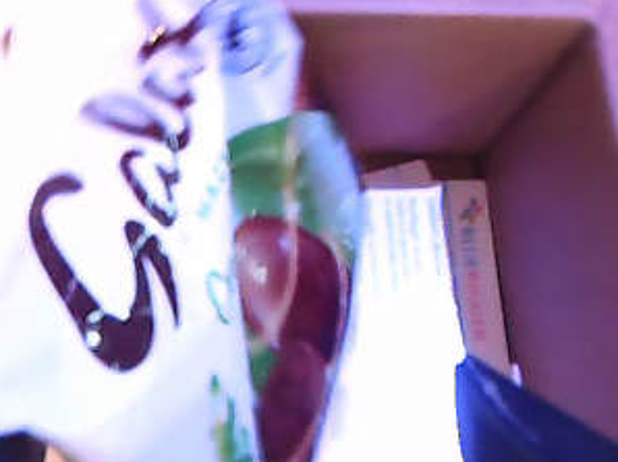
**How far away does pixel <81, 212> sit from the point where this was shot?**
4.8in

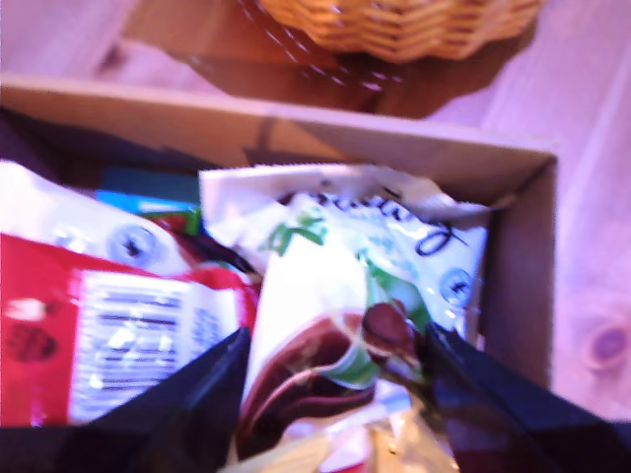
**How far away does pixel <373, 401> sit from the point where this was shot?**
4.4in

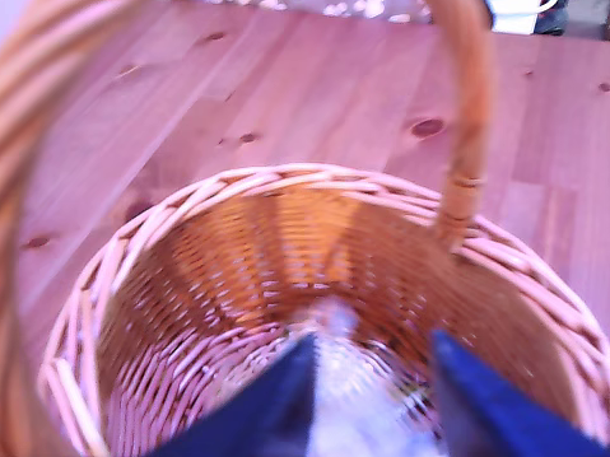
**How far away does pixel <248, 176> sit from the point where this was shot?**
11.0in

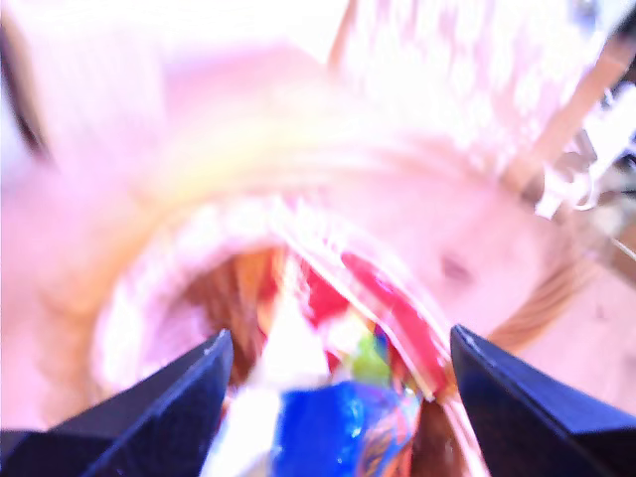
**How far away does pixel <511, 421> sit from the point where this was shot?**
3.8in

